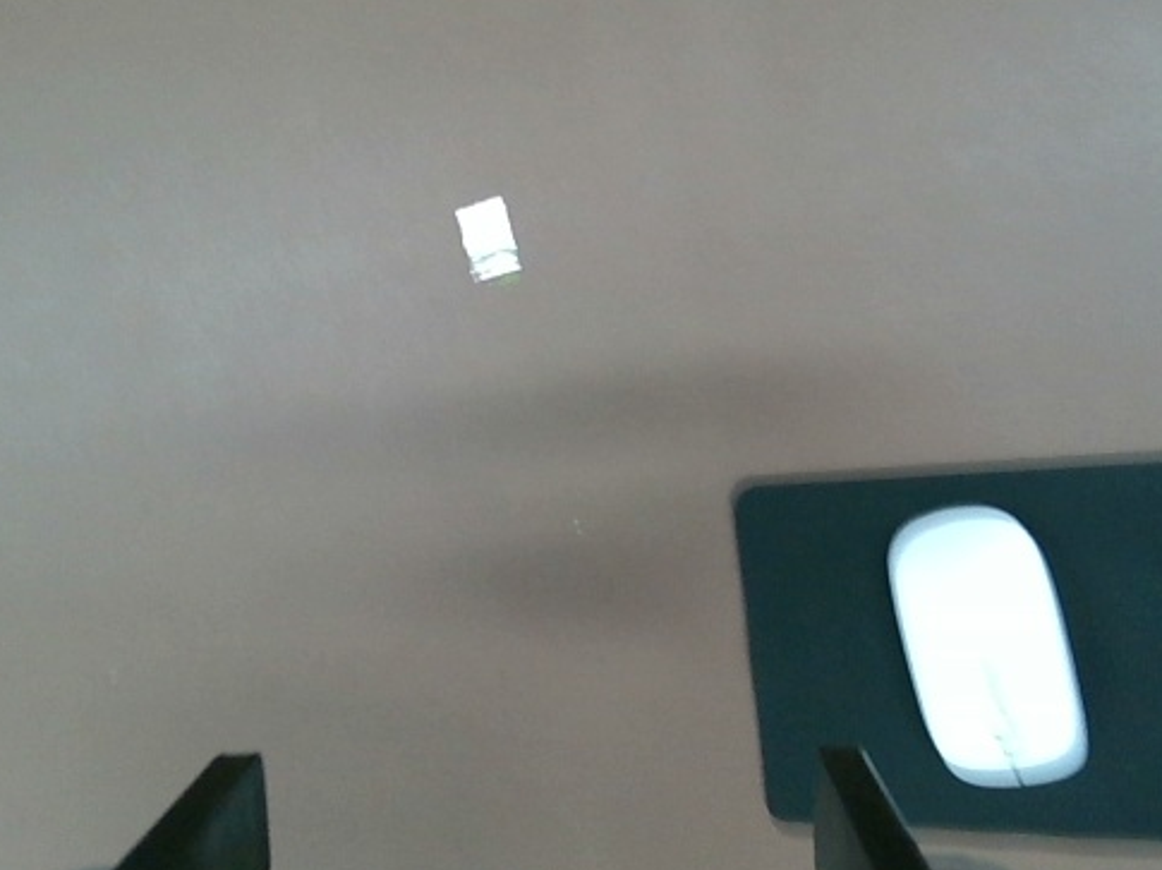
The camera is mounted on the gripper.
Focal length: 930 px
Width of the white mouse please.
a) 13 centimeters
b) 6 centimeters
b)

The length of the white mouse is what?
a) 26 centimeters
b) 12 centimeters
b)

How much distance separates the camera from the white mouse?
a) 21 centimeters
b) 67 centimeters
c) 38 centimeters
d) 12 centimeters
c)

